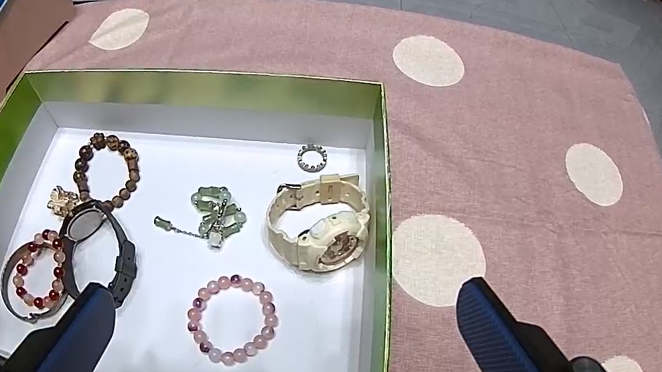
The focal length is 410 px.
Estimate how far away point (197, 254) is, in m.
0.27
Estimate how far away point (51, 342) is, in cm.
7.2
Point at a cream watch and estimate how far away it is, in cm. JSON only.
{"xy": [333, 243], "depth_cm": 23.6}
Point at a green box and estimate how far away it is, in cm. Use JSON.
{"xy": [236, 132], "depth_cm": 31.1}
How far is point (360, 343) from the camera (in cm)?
23.1
